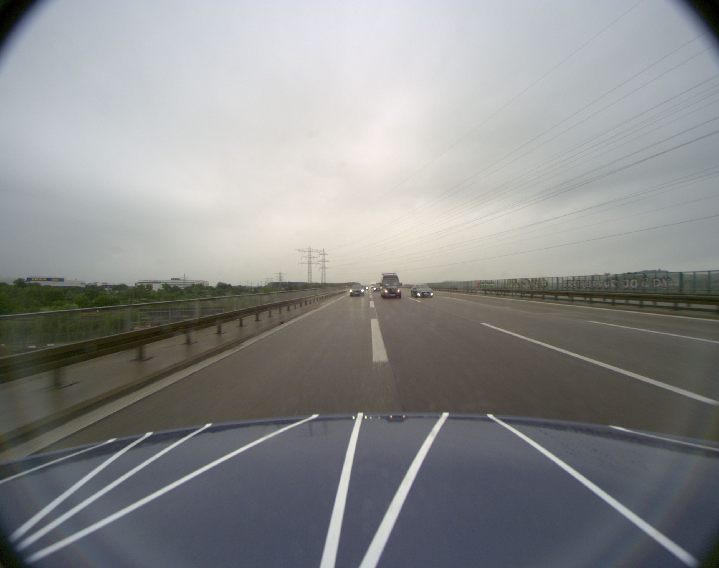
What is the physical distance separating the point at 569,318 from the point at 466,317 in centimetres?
392

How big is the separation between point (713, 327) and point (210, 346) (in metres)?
15.1

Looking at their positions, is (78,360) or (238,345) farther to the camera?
(238,345)

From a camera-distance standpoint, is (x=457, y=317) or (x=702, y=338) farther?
(x=457, y=317)

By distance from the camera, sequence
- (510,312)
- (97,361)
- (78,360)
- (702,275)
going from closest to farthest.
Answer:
1. (78,360)
2. (97,361)
3. (510,312)
4. (702,275)

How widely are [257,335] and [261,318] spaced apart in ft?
12.3

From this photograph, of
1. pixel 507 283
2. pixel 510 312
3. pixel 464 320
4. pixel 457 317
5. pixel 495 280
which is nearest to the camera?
pixel 464 320

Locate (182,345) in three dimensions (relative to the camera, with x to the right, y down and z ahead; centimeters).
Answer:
(-477, 158, 676)

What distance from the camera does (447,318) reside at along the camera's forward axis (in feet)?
36.7

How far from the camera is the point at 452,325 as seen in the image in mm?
9455

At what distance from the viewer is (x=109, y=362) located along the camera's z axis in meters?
4.12

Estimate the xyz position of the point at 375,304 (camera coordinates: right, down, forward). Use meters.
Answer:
(1.08, 1.35, 18.92)

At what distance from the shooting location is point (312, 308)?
55.5ft

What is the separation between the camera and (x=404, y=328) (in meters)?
9.06

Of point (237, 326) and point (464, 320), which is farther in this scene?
point (464, 320)

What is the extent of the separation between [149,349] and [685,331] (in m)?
13.9

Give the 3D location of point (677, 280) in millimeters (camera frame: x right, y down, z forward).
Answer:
(33732, -657, 26870)

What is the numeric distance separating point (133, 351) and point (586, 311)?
16.9m

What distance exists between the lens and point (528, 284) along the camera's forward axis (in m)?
52.4

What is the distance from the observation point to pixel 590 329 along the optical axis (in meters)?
8.02

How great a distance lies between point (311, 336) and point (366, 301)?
14.2 metres

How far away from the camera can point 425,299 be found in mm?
22946

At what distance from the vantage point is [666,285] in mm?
28049
